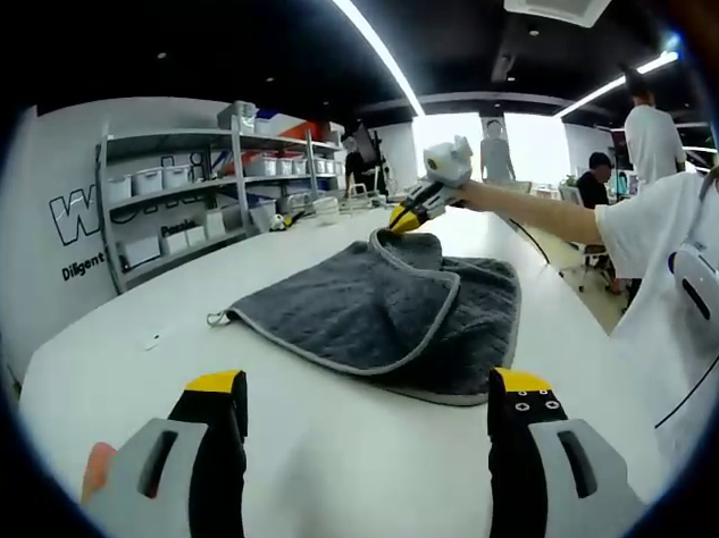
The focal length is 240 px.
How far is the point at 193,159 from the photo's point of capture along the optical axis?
2172 mm

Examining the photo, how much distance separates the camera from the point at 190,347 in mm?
246

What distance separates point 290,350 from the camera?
237 mm

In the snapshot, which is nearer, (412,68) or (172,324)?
(172,324)

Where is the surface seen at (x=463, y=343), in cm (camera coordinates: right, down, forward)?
(9.5, 6.8, 19.8)

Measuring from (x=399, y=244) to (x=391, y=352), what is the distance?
224 mm

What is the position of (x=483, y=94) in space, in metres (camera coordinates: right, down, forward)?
(2.671, -3.806, 3.682)

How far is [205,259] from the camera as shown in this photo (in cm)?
82.2

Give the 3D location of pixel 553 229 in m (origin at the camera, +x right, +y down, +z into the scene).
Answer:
(0.373, -0.075, 0.346)

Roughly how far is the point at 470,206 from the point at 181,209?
2872 mm

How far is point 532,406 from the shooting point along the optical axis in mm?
62

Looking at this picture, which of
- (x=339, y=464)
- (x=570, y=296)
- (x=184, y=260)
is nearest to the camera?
(x=339, y=464)

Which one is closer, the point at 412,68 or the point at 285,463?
the point at 285,463

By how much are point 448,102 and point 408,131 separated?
1.43m

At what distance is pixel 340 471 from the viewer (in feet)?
0.35

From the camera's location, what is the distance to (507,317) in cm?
22.3

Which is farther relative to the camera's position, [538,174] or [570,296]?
[538,174]

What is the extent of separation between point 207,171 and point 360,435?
10.499 ft

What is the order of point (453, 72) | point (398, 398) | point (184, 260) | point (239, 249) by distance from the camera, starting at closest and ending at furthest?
1. point (398, 398)
2. point (239, 249)
3. point (184, 260)
4. point (453, 72)

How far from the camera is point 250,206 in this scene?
3.08 meters

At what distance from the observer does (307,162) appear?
3484 millimetres

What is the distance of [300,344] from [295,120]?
5033 mm

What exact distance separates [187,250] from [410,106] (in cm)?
572.6
